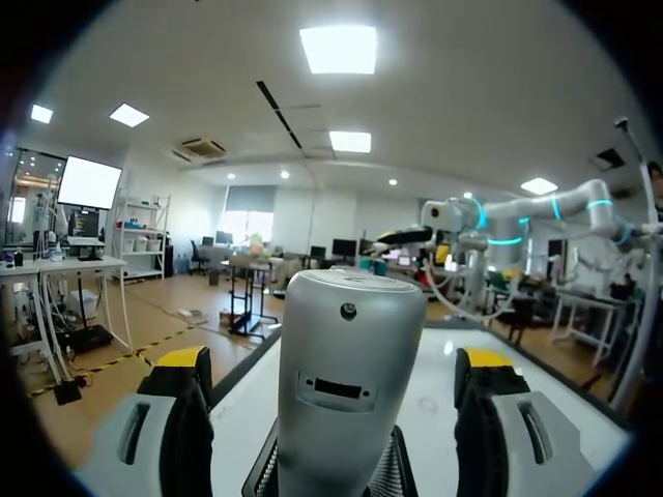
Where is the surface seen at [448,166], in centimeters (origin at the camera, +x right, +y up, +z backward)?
(195.1, 157.6, -326.0)

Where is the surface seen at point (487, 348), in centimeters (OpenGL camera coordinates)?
(39.2, -24.0, -43.5)

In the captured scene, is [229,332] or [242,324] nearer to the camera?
[229,332]

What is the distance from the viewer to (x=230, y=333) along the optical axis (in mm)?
2014

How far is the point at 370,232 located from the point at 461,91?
12.117ft

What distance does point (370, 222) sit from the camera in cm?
494.2

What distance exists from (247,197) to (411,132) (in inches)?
157.36

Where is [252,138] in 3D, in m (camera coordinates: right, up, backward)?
(-1.354, 1.898, -2.981)

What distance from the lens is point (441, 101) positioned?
5.647 ft

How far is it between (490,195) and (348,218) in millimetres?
3287

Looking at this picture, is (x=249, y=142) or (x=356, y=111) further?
(x=249, y=142)

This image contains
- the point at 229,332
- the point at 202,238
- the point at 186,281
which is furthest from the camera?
the point at 202,238

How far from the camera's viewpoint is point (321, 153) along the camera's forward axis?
3.595 metres

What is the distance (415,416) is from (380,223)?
489.7 centimetres

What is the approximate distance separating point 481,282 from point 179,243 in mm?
5640

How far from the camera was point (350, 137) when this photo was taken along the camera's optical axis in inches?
112.52

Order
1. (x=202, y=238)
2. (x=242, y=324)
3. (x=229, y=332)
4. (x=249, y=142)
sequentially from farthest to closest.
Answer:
(x=202, y=238) > (x=249, y=142) > (x=242, y=324) > (x=229, y=332)

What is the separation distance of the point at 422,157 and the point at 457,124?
1.148 metres

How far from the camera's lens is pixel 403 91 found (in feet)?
5.619

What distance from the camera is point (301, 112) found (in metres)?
2.296

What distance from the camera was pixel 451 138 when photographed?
7.852ft

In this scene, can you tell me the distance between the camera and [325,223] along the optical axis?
16.277 ft

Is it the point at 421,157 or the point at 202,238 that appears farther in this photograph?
the point at 202,238
